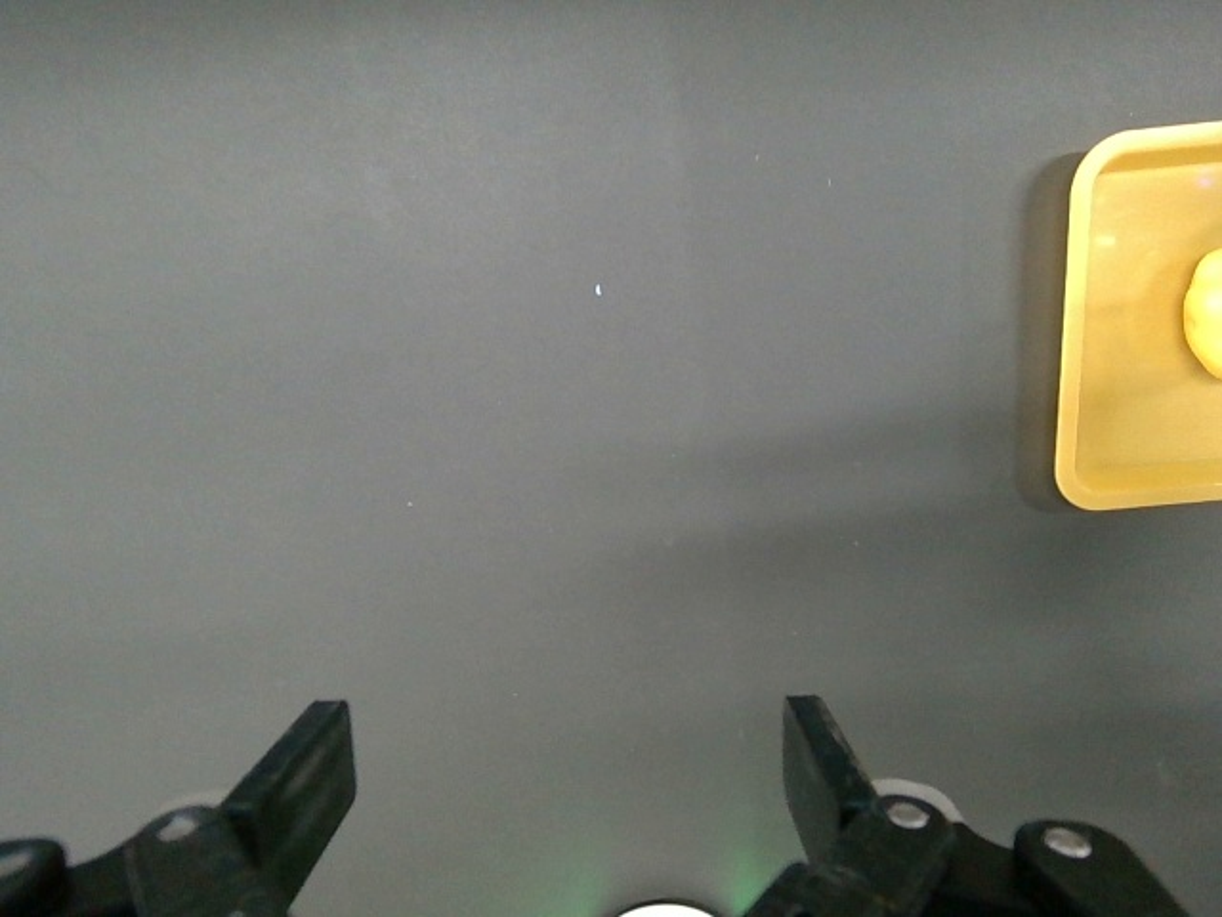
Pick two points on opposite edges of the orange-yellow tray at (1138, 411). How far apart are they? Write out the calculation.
Physical span ≈ 26.6 cm
Opposite edges: (1138, 130), (1138, 505)
Span in pixels = 505 − 130 = 375 px
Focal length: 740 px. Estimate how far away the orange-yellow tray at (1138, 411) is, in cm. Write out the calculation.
Distance from the camera = focal length × physical span ÷ span in pixels = 740 × 26.6 ÷ 375 = 52.5 cm
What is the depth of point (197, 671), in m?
0.61
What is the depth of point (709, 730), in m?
0.63
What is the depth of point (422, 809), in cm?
64.7
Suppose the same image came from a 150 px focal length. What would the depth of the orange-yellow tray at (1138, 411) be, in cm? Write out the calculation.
Distance from the camera = focal length × physical span ÷ span in pixels = 150 × 26.6 ÷ 375 = 10.6 cm
